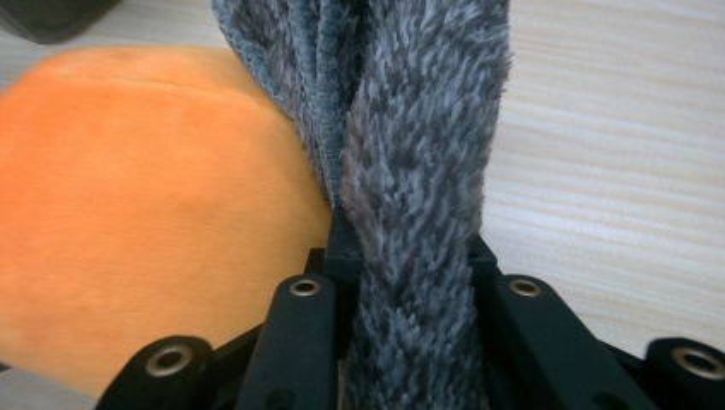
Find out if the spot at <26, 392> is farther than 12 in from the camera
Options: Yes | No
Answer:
No
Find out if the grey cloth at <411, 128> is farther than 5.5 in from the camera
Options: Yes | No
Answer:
No
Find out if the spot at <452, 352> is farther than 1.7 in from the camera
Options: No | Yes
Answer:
Yes
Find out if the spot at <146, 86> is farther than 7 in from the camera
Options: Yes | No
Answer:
No
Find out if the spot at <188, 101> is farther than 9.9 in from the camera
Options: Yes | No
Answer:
No
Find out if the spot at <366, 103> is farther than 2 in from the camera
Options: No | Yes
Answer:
Yes
